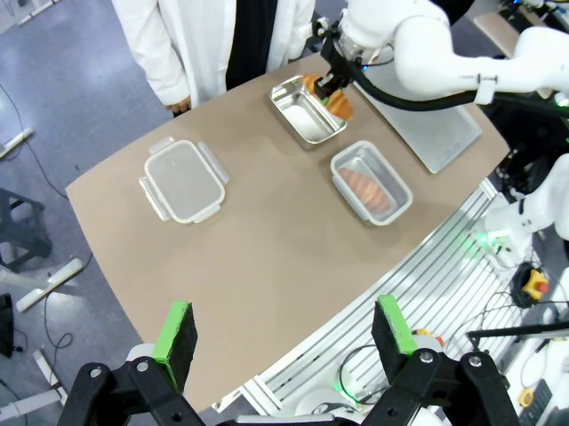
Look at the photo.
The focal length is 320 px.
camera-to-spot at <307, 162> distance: 76 cm
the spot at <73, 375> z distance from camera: 121 cm
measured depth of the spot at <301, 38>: 88 cm
